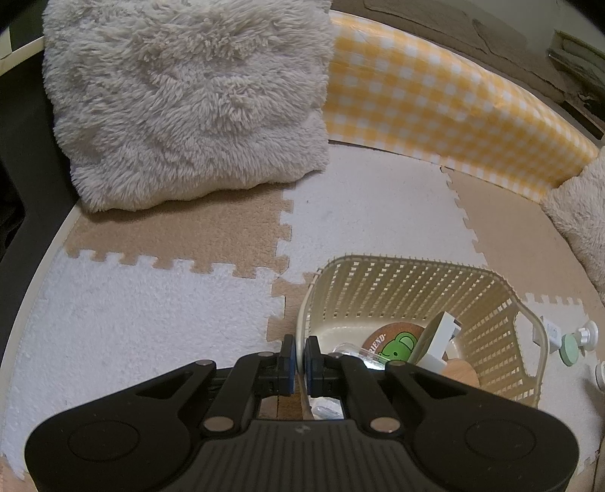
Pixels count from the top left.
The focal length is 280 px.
- depth from camera for pixel (278, 263)
Answer in millimeters. Roughly is fine. Reply in plain English.
- It's roughly 306 mm from the lens.
- depth from camera for pixel (81, 153)
Answer in millimeters. Roughly is fine. Reply in plain English.
- That's 234 mm.
- Pixel (390, 145) is how far from the camera, in millimeters? Roughly is fine. Reply in plain English.
- Roughly 460 mm from the viewpoint.
- Which one is closer to the lens, pixel (372, 278) or pixel (357, 335), in this image? Reply in plain English.
- Looks like pixel (372, 278).
- Under 200 mm from the camera, pixel (357, 215)?
- no
- From this vantage point, how far off is pixel (234, 138), in millimeters? Roughly is fine. Reply in plain English.
- 275 mm, roughly.
